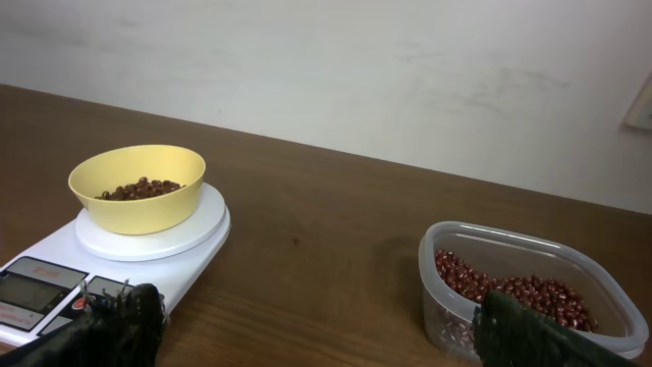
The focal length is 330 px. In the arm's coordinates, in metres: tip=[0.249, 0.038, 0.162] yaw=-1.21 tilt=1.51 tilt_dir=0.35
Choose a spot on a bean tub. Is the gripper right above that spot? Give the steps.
Bean tub: pixel (448, 305)
Where the gripper would land: below the picture
Offset right in the picture ≈ 0.102 m
Offset up in the picture ≈ 0.101 m
Picture right, in the arm's axes = (cos(yaw), sin(yaw)) = (cos(-1.21), sin(-1.21)) = (0.353, -0.936)
Picture up, in the arm's axes = (-sin(yaw), cos(yaw)) = (0.936, 0.353)
Move = offset right × picture right + offset up × picture up = 0.102 × (0.353, -0.936) + 0.101 × (0.936, 0.353) = (0.131, -0.060) m
Target = tip + move = (0.249, 0.038) + (0.131, -0.060) = (0.380, -0.022) m
Length of the move = √(0.131² + (-0.060)²) = 0.144 m
Lined up (within 0.02 m)? 0.144 ≥ 0.02, so no
